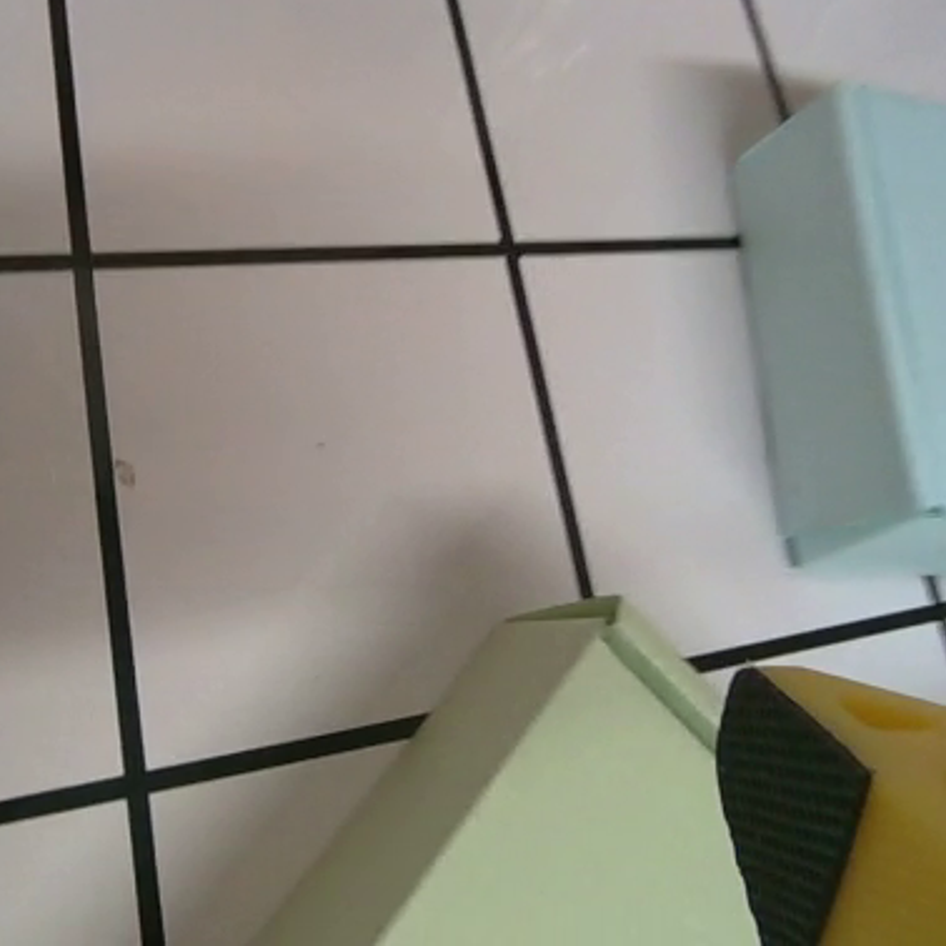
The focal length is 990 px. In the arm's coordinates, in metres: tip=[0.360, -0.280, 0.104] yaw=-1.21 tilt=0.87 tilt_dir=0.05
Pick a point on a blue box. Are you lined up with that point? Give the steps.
Blue box: pixel (939, 256)
Spot straight below the gripper: (157, 710)
Offset right in the image ~ 0.163 m
Offset up in the image ~ 0.097 m
Image right, in the arm's axes = (cos(yaw), sin(yaw)) = (cos(-1.21), sin(-1.21)) = (0.353, -0.936)
Image up, in the arm's axes = (-sin(yaw), cos(yaw)) = (0.936, 0.353)
Move = offset right * image right + offset up * image up = 0.163 * (0.353, -0.936) + 0.097 * (0.936, 0.353) = (0.148, -0.118) m
Target = tip + move = (0.360, -0.280) + (0.148, -0.118) = (0.508, -0.398) m
Length of the move = sqrt(0.148**2 + (-0.118)**2) = 0.189 m
Lined up (within 0.02 m)? 0.189 >= 0.02, so no
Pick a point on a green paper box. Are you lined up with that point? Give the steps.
Green paper box: pixel (549, 814)
Spot straight below the gripper: (157, 710)
Offset right in the image ~ 0.056 m
Offset up in the image ~ -0.016 m
Image right, in the arm's axes = (cos(yaw), sin(yaw)) = (cos(-1.21), sin(-1.21)) = (0.353, -0.936)
Image up, in the arm's axes = (-sin(yaw), cos(yaw)) = (0.936, 0.353)
Move = offset right * image right + offset up * image up = 0.056 * (0.353, -0.936) + (-0.016) * (0.936, 0.353) = (0.005, -0.058) m
Target = tip + move = (0.360, -0.280) + (0.005, -0.058) = (0.365, -0.338) m
Length of the move = sqrt(0.005**2 + (-0.058)**2) = 0.058 m
Lined up (within 0.02 m)? 0.058 >= 0.02, so no
